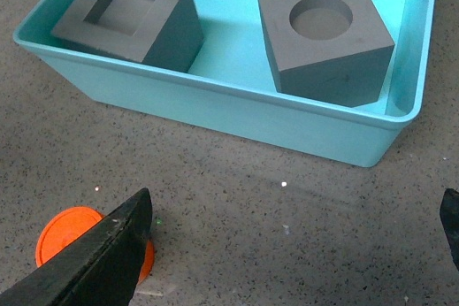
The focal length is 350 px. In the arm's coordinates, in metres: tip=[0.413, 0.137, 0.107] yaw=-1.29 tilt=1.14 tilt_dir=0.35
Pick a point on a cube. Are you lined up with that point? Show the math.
Cube: pixel (134, 15)
Going straight down, the gripper lands at: (308, 297)
Error right in the image ≈ -0.138 m
Error up in the image ≈ 0.218 m
Image right, in the arm's axes = (cos(yaw), sin(yaw)) = (cos(-1.29), sin(-1.29)) = (0.277, -0.961)
Image up, in the arm's axes = (-sin(yaw), cos(yaw)) = (0.961, 0.277)
Move = error right * image right + error up * image up = -0.138 * (0.277, -0.961) + 0.218 * (0.961, 0.277) = (0.171, 0.193) m
Target = tip + move = (0.413, 0.137) + (0.171, 0.193) = (0.584, 0.330) m
Length of the move = sqrt(0.171^2 + 0.193^2) = 0.258 m
Lined up (within 0.02 m)? 0.258 >= 0.02, so no
